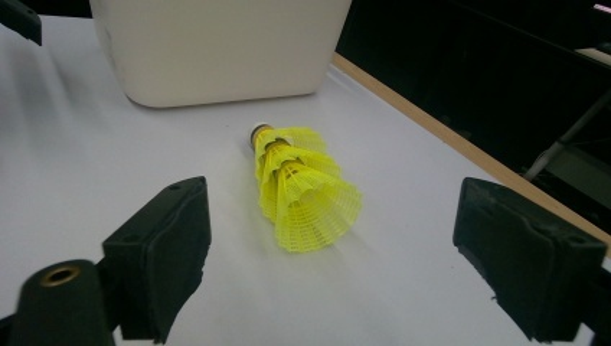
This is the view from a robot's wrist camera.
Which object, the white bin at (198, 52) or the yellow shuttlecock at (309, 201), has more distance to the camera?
white bin
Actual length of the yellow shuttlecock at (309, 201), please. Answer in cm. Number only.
10.3
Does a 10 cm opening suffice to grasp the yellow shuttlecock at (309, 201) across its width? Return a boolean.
True
